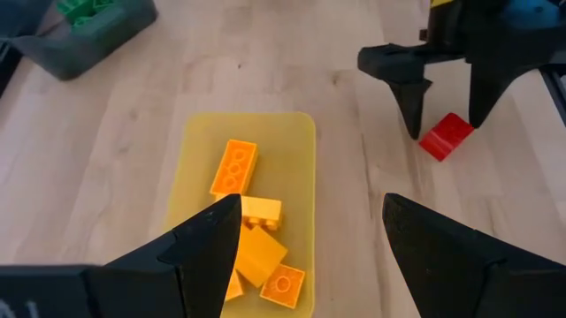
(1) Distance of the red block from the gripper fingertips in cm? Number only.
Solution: 26.1
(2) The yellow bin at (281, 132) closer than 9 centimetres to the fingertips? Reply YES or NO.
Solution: NO
